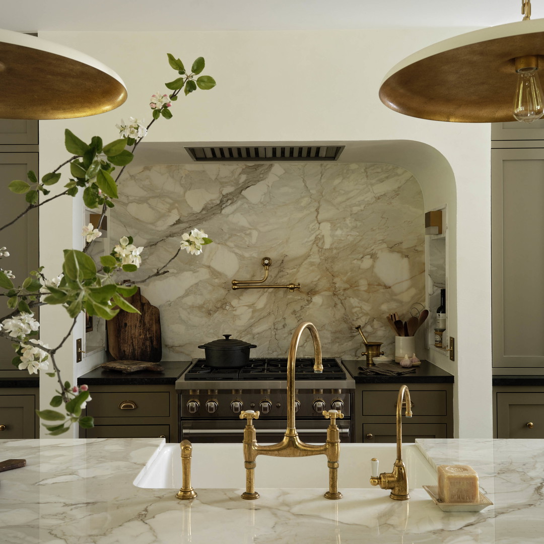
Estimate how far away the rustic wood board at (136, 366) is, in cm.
305.5
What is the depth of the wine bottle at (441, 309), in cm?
320.9
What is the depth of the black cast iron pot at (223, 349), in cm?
301.6
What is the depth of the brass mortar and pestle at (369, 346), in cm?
323.2
